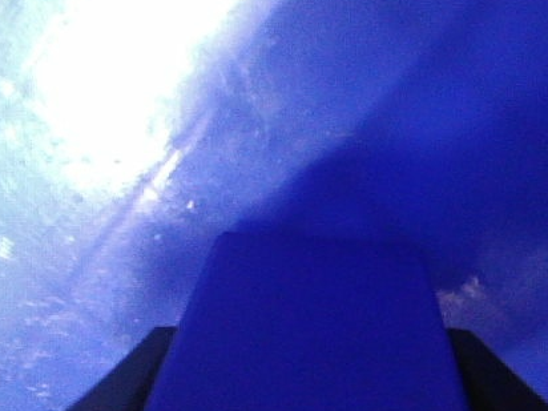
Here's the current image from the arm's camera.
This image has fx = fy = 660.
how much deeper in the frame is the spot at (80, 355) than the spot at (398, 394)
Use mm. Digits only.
61
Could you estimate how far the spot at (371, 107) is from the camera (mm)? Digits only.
126
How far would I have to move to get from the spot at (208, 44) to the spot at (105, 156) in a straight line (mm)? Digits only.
31
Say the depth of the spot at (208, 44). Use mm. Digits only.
125
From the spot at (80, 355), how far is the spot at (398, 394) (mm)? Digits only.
86
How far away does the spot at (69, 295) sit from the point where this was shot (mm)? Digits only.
145
